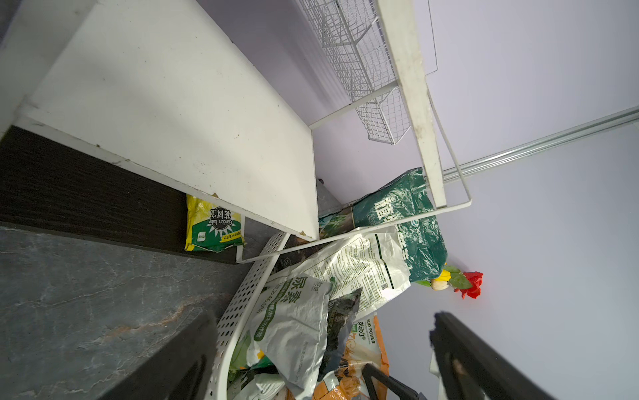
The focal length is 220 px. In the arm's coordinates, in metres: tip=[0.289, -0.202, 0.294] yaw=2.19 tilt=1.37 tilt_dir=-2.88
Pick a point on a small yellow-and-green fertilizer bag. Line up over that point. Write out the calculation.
Small yellow-and-green fertilizer bag: pixel (214, 225)
Going straight down, the gripper lands at: (52, 364)
Gap right in the picture: about 0.080 m
Gap up in the picture: about 0.170 m
Picture right, in the arm's axes = (cos(yaw), sin(yaw)) = (cos(2.19), sin(2.19)) = (-0.580, 0.814)
Picture up, in the arm's axes = (-sin(yaw), cos(yaw)) = (-0.814, -0.580)
Move = gap right * picture right + gap up * picture up = 0.080 * (-0.580, 0.814) + 0.170 * (-0.814, -0.580) = (-0.185, -0.033) m
New position = tip + move = (0.289, -0.202) + (-0.185, -0.033) = (0.104, -0.235) m
Distance to move = sqrt((-0.185)^2 + (-0.033)^2) = 0.188 m
Lined up before the move (within 0.02 m)? 0.188 >= 0.02, so no
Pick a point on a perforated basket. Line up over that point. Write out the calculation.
Perforated basket: pixel (240, 315)
Going straight down, the gripper lands at: (52, 364)
Gap right in the picture: about 0.142 m
Gap up in the picture: about 0.058 m
Picture right, in the arm's axes = (cos(yaw), sin(yaw)) = (cos(2.19), sin(2.19)) = (-0.580, 0.814)
Picture up, in the arm's axes = (-sin(yaw), cos(yaw)) = (-0.814, -0.580)
Move = gap right * picture right + gap up * picture up = 0.142 * (-0.580, 0.814) + 0.058 * (-0.814, -0.580) = (-0.130, 0.082) m
New position = tip + move = (0.289, -0.202) + (-0.130, 0.082) = (0.159, -0.120) m
Distance to move = sqrt((-0.130)^2 + 0.082^2) = 0.154 m
Lined up before the move (within 0.02 m)? 0.154 >= 0.02, so no
